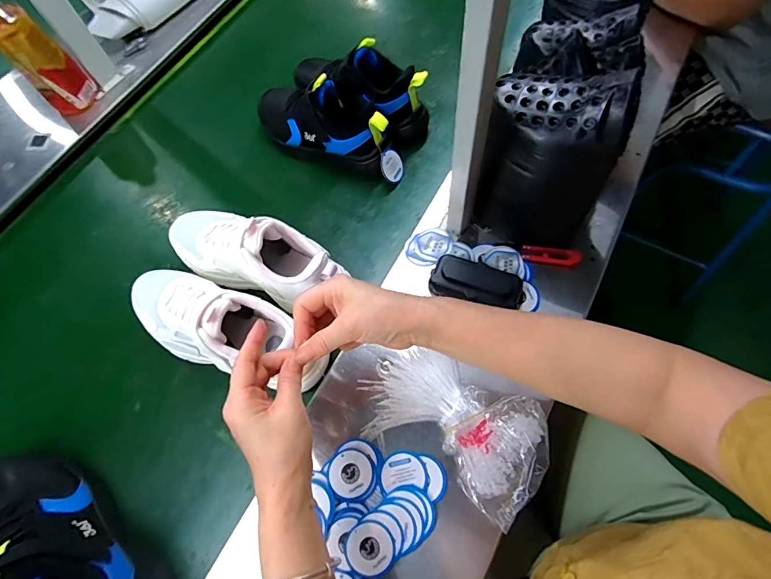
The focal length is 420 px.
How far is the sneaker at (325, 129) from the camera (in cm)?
62.8
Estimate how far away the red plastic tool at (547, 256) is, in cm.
52.8
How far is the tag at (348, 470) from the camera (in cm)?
43.9
